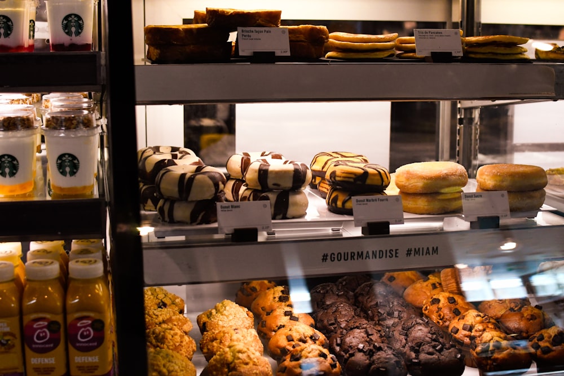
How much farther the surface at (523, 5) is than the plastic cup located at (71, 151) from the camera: 51.5 cm.
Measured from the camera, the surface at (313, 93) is 114.7 cm away.
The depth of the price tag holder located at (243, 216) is 118.6 cm.
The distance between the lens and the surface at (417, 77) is 117.2 cm.
